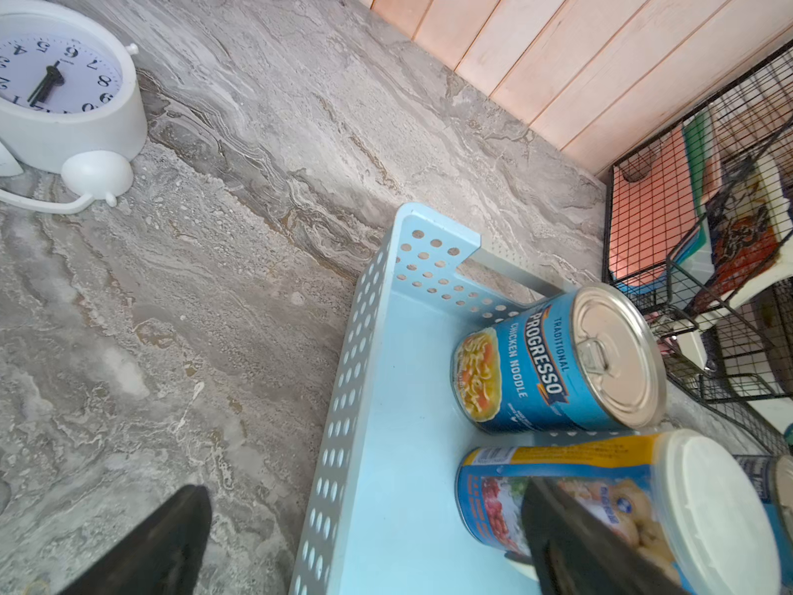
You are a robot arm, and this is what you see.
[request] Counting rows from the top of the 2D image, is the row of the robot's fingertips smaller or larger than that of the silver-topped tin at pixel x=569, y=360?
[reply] Larger
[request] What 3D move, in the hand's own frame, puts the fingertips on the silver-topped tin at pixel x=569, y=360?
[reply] 11.3cm right, 2.3cm down and 9.1cm forward
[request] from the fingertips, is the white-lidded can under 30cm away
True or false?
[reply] True
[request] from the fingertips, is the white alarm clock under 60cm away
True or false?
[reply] True
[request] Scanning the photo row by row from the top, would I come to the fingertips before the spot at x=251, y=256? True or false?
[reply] False
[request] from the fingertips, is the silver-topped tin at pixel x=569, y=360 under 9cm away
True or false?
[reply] False
